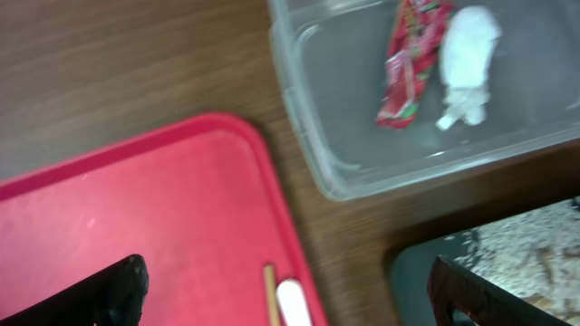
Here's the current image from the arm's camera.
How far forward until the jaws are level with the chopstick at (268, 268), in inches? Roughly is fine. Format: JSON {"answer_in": 5}
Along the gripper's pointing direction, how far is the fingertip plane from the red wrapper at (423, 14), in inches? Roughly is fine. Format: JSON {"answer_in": 9}
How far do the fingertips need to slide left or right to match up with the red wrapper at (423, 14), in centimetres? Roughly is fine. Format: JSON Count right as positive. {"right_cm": 13}
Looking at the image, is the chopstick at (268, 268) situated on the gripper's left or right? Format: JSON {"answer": "left"}
